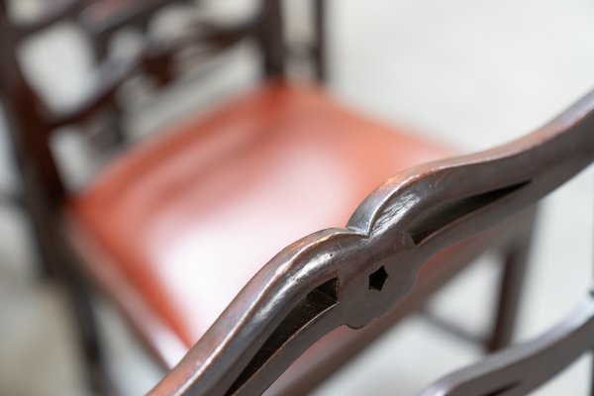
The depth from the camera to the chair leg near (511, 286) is 1.4 m.
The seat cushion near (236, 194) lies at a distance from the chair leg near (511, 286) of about 0.4 m.
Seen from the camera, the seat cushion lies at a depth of 1.4 m.
